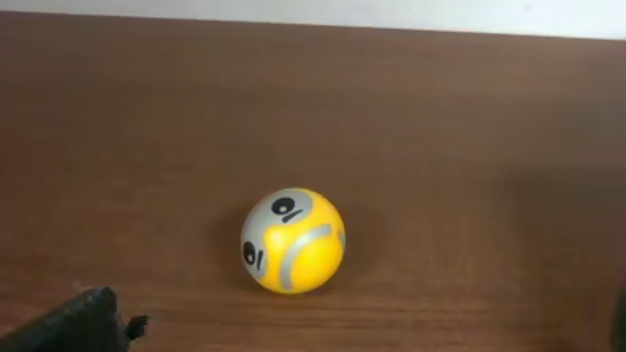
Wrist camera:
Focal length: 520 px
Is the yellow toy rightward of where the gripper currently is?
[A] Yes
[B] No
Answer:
[B] No
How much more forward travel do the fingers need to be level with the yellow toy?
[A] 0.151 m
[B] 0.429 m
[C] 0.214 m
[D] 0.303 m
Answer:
[A] 0.151 m
